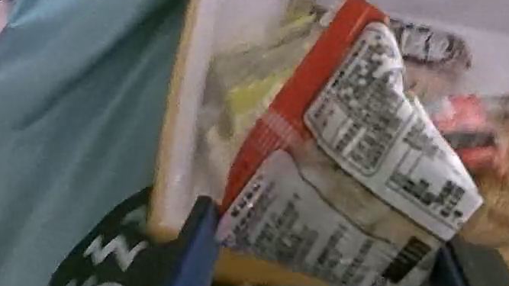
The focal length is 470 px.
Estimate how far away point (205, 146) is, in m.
0.274
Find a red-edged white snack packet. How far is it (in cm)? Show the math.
Location: (348, 187)
Edges: (268, 108), (471, 214)
Apparent size = √((471 − 268)² + (214 − 108)²) = 229 px
Real size ≈ 4.8 cm
Depth = focal length × real size / apparent size = 470 × 4.8 / 229 = 9.9 cm
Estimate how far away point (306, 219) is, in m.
0.095
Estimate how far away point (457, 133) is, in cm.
25.0
